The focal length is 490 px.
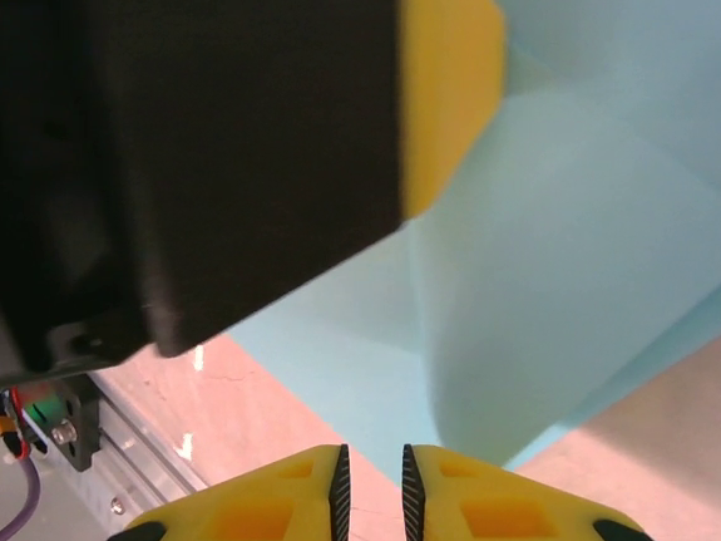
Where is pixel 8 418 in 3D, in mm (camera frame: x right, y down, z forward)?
(-219, 92, 304)

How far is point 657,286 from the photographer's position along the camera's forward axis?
0.08 m

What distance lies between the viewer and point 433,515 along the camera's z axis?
63 millimetres

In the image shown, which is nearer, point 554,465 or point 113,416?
point 554,465

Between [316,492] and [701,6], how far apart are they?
0.09m

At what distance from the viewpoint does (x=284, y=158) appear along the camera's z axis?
5.5 cm

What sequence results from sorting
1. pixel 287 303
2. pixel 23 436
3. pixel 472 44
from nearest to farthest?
pixel 472 44
pixel 287 303
pixel 23 436

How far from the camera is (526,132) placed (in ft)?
0.29

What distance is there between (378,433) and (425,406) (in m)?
0.02

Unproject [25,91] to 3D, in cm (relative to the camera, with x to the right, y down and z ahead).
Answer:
(-3.4, -1.8, 5.0)

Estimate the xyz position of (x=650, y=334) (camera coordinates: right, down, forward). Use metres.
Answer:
(0.051, 0.011, 0.086)

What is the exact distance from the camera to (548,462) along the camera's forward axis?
10.6 cm

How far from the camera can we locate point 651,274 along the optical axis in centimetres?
8.3

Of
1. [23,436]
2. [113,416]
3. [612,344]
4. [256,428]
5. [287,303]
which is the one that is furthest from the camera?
[23,436]

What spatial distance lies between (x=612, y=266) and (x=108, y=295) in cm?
8.0

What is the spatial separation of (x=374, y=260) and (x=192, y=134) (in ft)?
0.23

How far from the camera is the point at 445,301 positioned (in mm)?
109

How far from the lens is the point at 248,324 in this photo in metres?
0.15

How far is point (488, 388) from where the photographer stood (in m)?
0.11

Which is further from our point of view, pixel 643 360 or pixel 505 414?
pixel 505 414

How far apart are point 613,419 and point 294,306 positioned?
0.277 ft

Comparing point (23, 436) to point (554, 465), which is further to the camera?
point (23, 436)

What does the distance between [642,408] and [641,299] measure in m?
0.02
